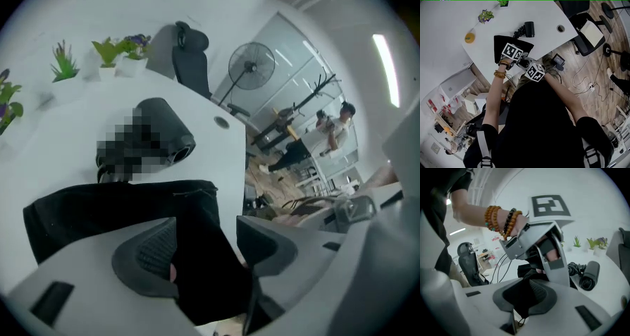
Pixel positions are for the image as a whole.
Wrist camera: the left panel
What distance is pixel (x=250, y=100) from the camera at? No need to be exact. 2.1 meters
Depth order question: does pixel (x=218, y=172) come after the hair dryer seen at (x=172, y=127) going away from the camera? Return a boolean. true
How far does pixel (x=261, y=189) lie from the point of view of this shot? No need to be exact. 1.5 meters
